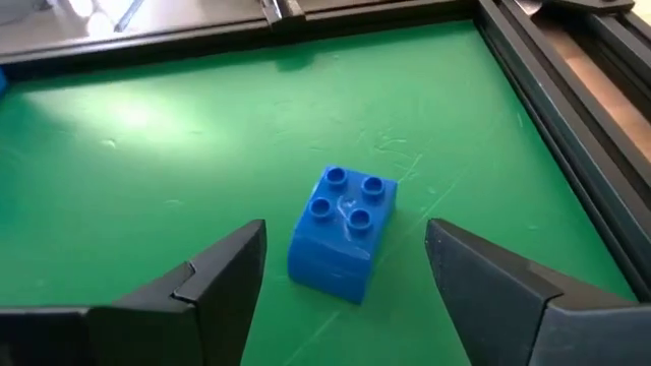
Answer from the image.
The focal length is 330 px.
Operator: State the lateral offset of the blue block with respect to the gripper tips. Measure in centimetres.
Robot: 0.3 to the left
